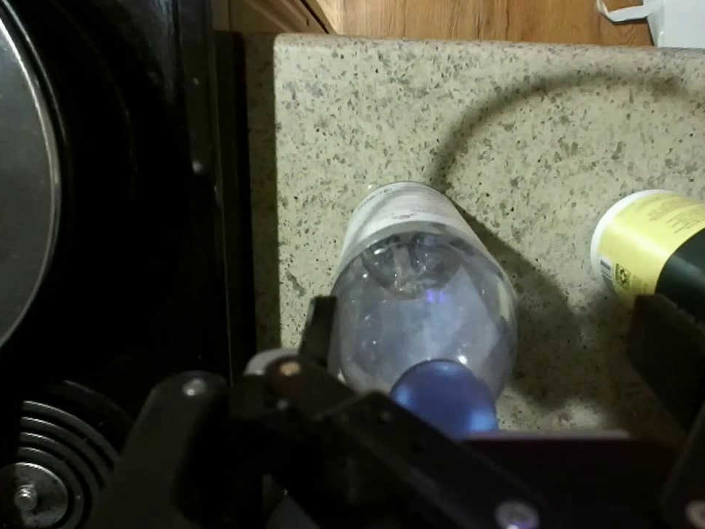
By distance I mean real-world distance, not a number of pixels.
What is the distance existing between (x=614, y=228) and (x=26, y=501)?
434 millimetres

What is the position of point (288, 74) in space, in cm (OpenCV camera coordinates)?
(-4.2, -12.6, 36.0)

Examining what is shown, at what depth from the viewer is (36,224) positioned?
0.316m

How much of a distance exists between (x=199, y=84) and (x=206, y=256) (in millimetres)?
100

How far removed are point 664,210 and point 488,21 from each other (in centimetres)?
93.4

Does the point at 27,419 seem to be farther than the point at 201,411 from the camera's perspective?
Yes

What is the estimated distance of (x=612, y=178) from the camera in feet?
1.205

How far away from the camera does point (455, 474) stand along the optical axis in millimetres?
76

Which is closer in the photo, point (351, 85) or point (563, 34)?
point (351, 85)

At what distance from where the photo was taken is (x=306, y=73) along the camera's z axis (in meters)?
0.359

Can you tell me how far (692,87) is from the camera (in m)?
0.349

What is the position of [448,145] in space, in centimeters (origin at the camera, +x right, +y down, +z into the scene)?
(6.6, -8.2, 36.6)

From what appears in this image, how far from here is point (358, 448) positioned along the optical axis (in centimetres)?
8.6

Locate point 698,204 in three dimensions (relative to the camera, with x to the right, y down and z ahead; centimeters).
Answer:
(20.5, -3.6, 30.7)

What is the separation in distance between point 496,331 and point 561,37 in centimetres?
111.5

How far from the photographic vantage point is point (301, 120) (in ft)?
1.203

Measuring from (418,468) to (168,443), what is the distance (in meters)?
0.043

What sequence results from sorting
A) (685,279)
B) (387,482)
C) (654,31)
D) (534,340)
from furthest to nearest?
1. (654,31)
2. (534,340)
3. (685,279)
4. (387,482)

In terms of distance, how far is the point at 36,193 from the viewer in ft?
1.027

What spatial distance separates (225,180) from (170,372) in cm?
12.9

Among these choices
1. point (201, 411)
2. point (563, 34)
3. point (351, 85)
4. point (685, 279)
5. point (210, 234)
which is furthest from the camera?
point (563, 34)

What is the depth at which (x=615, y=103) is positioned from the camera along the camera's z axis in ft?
1.161
